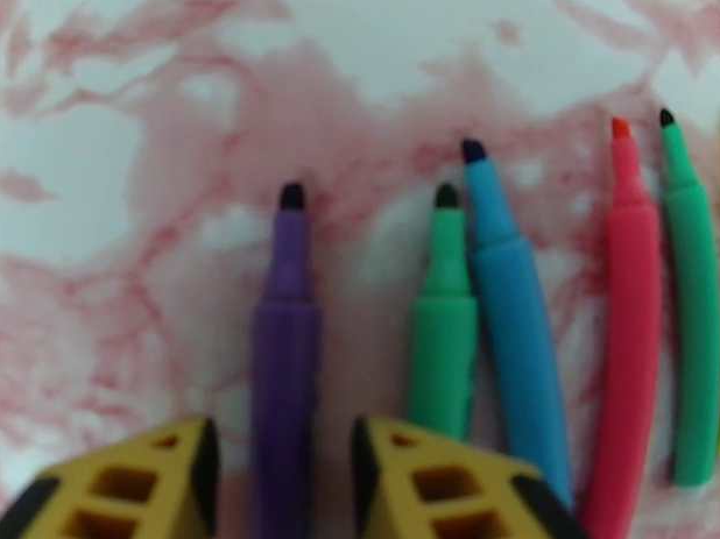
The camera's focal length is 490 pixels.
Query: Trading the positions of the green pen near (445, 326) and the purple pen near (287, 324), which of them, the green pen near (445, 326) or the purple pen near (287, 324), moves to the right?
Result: The purple pen.
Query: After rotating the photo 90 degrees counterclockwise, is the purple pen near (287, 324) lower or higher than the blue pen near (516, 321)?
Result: Lower.
